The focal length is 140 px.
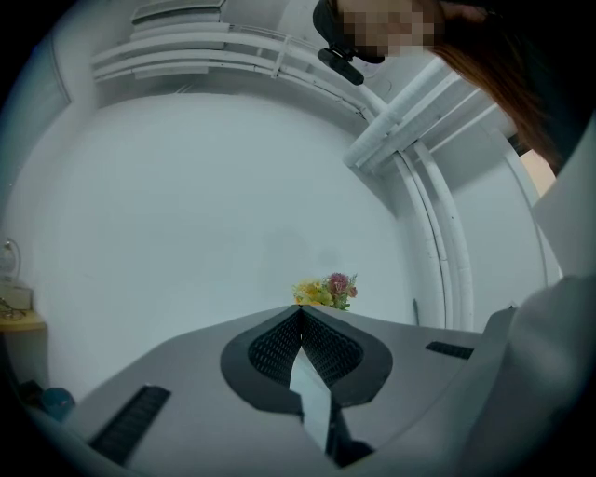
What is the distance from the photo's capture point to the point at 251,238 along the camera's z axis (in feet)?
2.015

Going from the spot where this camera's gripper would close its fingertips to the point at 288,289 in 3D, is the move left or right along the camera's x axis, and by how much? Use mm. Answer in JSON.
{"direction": "left", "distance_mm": 57}

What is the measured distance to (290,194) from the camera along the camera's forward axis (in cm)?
76.6

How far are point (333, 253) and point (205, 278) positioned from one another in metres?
0.631

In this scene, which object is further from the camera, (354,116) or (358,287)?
(354,116)

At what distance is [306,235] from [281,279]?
0.848ft

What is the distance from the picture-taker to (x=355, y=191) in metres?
1.012

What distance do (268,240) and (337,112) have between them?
1.991 meters

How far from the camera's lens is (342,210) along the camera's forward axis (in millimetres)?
887

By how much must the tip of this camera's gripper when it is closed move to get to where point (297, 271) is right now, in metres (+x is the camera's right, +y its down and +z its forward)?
(-0.015, 0.107, 0.538)

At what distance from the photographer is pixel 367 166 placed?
1120mm

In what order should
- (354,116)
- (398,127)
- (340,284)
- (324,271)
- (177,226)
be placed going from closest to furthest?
1. (340,284)
2. (177,226)
3. (324,271)
4. (398,127)
5. (354,116)

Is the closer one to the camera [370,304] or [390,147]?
[370,304]

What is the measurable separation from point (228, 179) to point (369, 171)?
1.193 m

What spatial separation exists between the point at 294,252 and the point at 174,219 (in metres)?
0.576

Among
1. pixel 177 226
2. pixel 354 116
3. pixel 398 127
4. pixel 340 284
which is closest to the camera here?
pixel 340 284

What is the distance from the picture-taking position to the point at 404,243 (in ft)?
3.534

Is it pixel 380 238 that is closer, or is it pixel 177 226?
pixel 177 226

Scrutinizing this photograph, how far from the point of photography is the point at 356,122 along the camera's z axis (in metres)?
1.478

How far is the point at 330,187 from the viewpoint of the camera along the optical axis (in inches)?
35.86

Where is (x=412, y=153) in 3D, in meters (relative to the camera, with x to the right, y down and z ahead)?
(0.898, -0.672, 0.838)

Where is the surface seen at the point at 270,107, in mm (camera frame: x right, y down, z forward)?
(-256, -1170, 982)

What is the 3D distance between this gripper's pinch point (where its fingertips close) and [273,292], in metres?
0.516

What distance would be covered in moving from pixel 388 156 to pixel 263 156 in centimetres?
101.6

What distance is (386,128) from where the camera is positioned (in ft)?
2.383

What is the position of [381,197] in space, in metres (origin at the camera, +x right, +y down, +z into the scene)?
(0.755, -0.373, 1.158)

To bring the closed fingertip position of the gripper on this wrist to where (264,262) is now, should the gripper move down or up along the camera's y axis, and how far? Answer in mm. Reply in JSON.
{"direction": "down", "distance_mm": 56}
